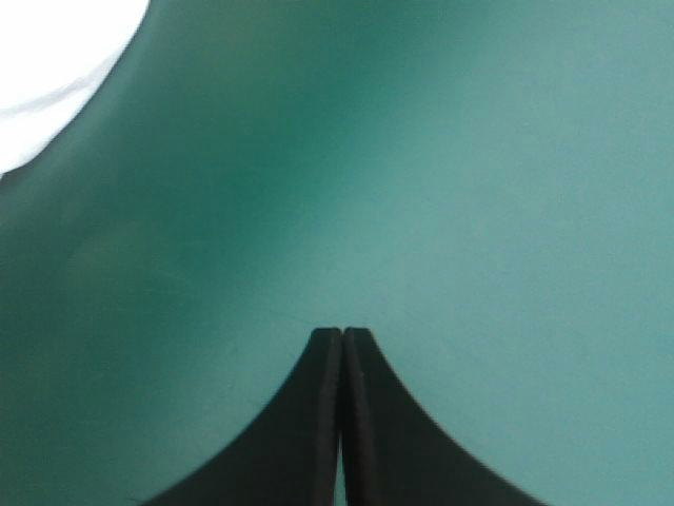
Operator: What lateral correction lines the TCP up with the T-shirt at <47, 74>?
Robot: Around 19.1 cm to the left.
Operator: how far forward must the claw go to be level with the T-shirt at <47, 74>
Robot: 25.4 cm.
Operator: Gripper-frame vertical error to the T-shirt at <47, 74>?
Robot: The gripper should go 4.6 cm up.
